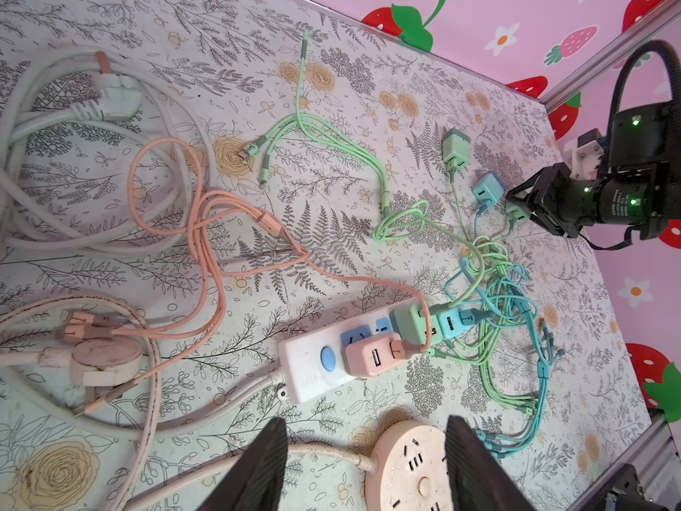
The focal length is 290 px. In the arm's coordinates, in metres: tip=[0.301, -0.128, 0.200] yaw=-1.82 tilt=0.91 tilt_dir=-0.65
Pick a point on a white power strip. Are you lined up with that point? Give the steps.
White power strip: pixel (310, 354)
Going straight down, the gripper lands at: (266, 401)
Offset right in the image ≈ 0.029 m
Offset up in the image ≈ 0.036 m
Image right, in the arm's axes = (cos(yaw), sin(yaw)) = (cos(-1.82), sin(-1.82)) = (-0.247, -0.969)
Image up, in the arm's axes = (-sin(yaw), cos(yaw)) = (0.969, -0.247)
Move = offset right * image right + offset up * image up = 0.029 * (-0.247, -0.969) + 0.036 * (0.969, -0.247) = (0.028, -0.037) m
Target = tip + move = (0.301, -0.128) + (0.028, -0.037) = (0.329, -0.165) m
Distance to move = sqrt(0.028^2 + (-0.037)^2) = 0.046 m
Lined up (within 0.02 m)? 0.046 >= 0.02, so no
